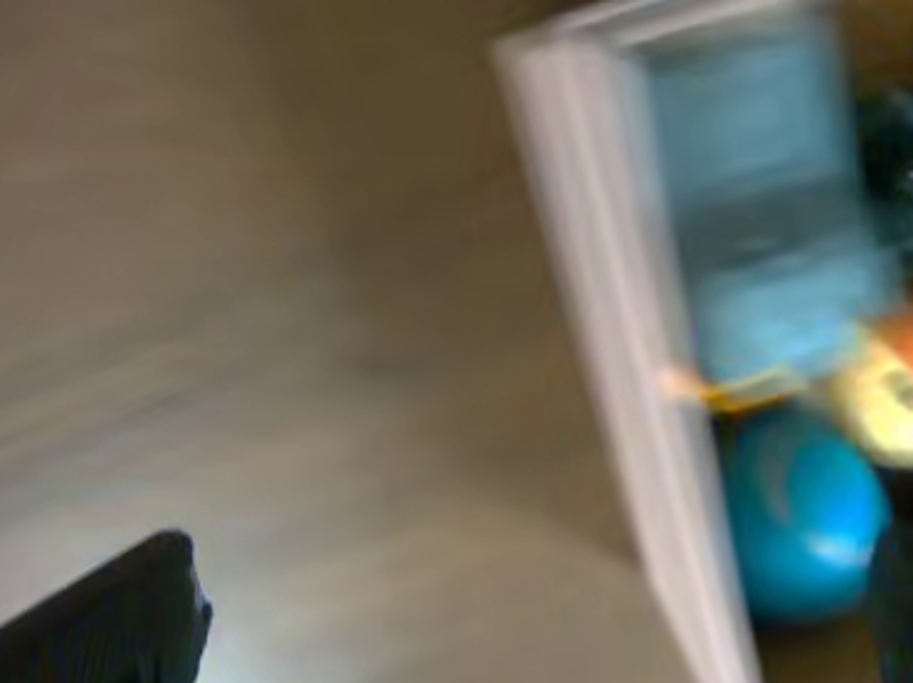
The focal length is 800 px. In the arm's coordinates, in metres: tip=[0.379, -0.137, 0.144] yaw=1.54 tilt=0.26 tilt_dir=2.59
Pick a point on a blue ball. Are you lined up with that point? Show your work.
Blue ball: pixel (805, 499)
Going straight down, the gripper lands at: (473, 283)
Gap right in the picture ~ 0.090 m
Gap up in the picture ~ -0.054 m
Picture right, in the arm's axes = (cos(yaw), sin(yaw)) = (cos(1.54), sin(1.54)) = (0.031, 1.000)
Picture up, in the arm's axes = (-sin(yaw), cos(yaw)) = (-1.000, 0.031)
Move = gap right * picture right + gap up * picture up = 0.090 * (0.031, 1.000) + (-0.054) * (-1.000, 0.031) = (0.057, 0.088) m
Target = tip + move = (0.379, -0.137) + (0.057, 0.088) = (0.436, -0.049) m
Length of the move = sqrt(0.057**2 + 0.088**2) = 0.105 m
Lined up (within 0.02 m)? 0.105 >= 0.02, so no
